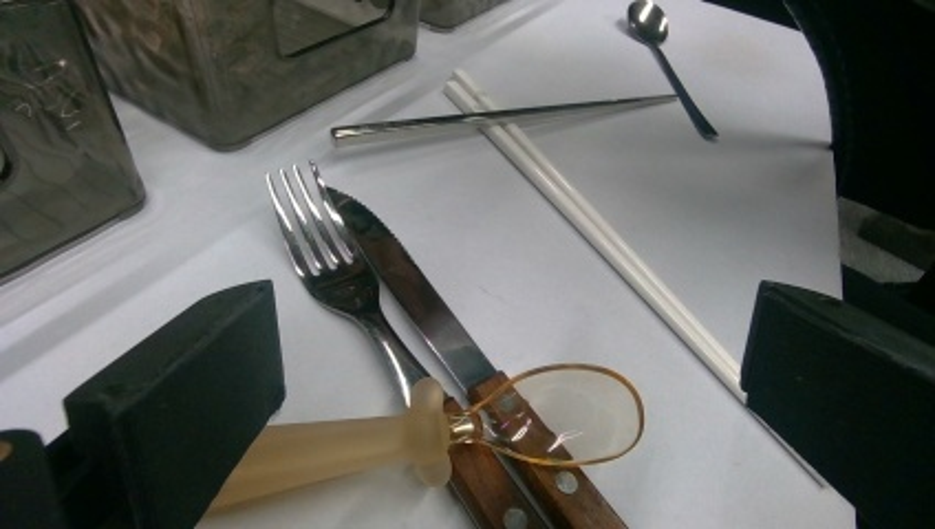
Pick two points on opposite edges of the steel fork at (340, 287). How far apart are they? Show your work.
True span ≈ 2.1 cm
Endpoints: (319, 300), (371, 271)
Apparent span = sqrt((371 - 319)^2 + (300 - 271)^2) = 60 px
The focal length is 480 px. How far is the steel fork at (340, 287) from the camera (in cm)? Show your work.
Distance from the camera = focal length * true span / apparent span = 480 * 2.1 / 60 = 16.8 cm
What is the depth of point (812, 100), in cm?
36.2
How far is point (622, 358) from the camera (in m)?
0.169
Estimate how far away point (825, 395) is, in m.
0.070
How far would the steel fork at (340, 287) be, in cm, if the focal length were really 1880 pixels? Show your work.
Distance from the camera = focal length * true span / apparent span = 1880 * 2.1 / 60 = 65.8 cm
